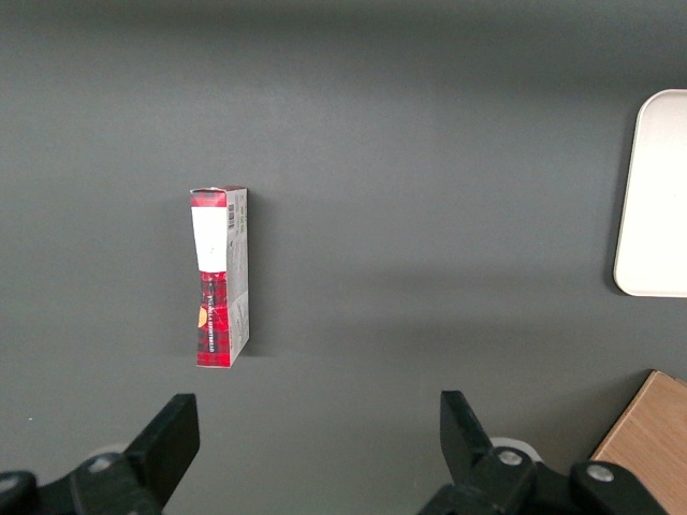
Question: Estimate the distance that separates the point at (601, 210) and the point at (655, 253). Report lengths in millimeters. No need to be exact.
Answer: Around 95 millimetres.

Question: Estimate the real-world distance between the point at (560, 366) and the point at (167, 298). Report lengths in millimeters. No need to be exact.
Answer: Around 539 millimetres.

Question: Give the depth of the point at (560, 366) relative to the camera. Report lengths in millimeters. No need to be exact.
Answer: Around 571 millimetres.

